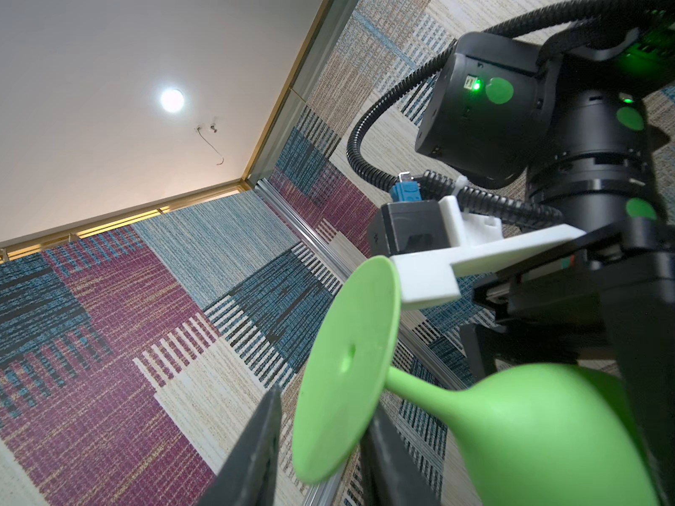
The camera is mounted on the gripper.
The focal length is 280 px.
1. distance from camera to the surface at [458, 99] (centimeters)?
16 cm
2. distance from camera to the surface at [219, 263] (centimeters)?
62 cm
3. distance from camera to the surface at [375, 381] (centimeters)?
8 cm
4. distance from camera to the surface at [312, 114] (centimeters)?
75 cm
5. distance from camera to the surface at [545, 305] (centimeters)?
13 cm
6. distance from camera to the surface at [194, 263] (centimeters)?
58 cm
